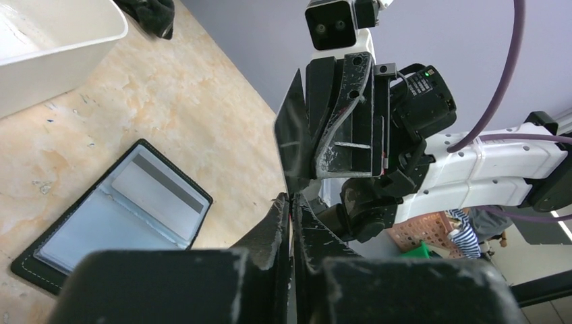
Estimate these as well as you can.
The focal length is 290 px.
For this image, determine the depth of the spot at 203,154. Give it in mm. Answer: around 381 millimetres
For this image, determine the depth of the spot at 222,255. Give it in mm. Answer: around 34 millimetres
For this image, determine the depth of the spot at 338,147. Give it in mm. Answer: around 208 millimetres
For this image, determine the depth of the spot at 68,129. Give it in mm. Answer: around 250 millimetres
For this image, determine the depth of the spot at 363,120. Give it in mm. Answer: around 234 millimetres
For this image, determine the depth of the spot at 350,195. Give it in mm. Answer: around 438 millimetres
